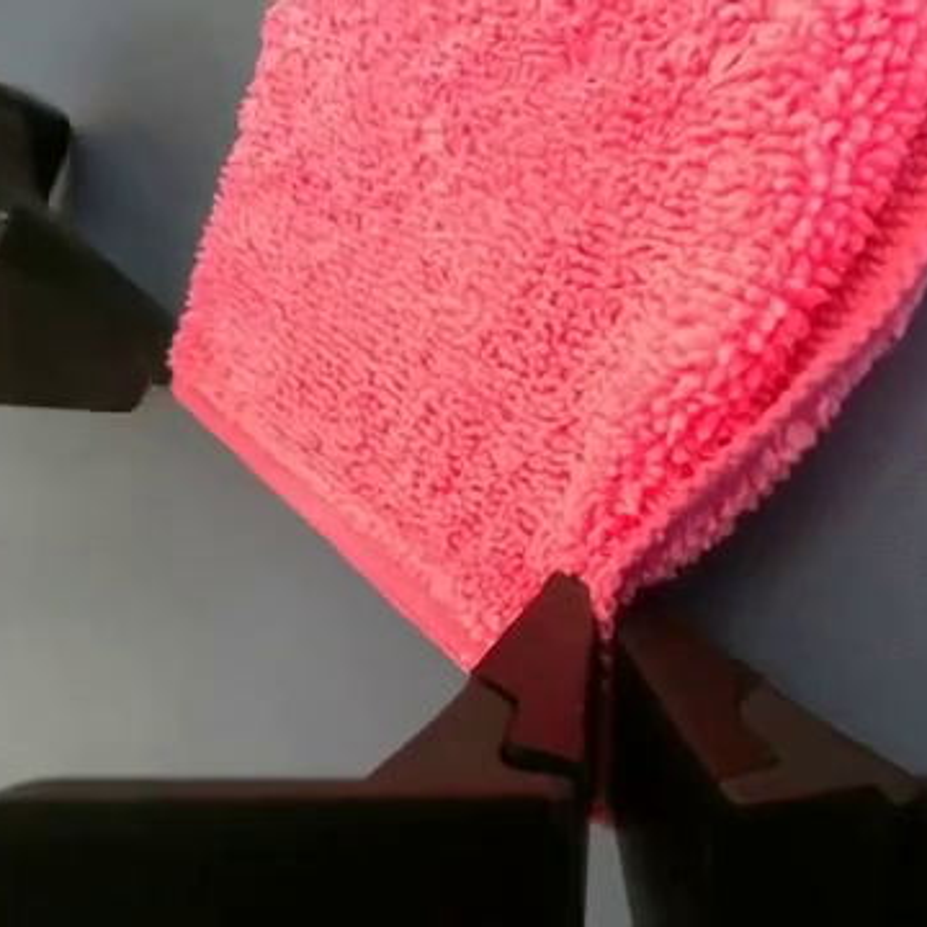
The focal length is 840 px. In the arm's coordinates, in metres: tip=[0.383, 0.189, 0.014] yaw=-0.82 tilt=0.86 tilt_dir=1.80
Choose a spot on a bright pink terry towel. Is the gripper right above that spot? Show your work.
Bright pink terry towel: pixel (590, 209)
Spot straight below the gripper: (619, 605)
Error right in the picture ~ -0.003 m
Error up in the picture ~ 0.054 m
Picture right, in the arm's axes = (cos(yaw), sin(yaw)) = (cos(-0.82), sin(-0.82)) = (0.682, -0.731)
Picture up, in the arm's axes = (-sin(yaw), cos(yaw)) = (0.731, 0.682)
Move = error right * picture right + error up * picture up = -0.003 * (0.682, -0.731) + 0.054 * (0.731, 0.682) = (0.037, 0.039) m
Target = tip + move = (0.383, 0.189) + (0.037, 0.039) = (0.420, 0.228) m
Distance to move = sqrt(0.037**2 + 0.039**2) = 0.054 m
Lined up (within 0.02 m)? 0.054 >= 0.02, so no
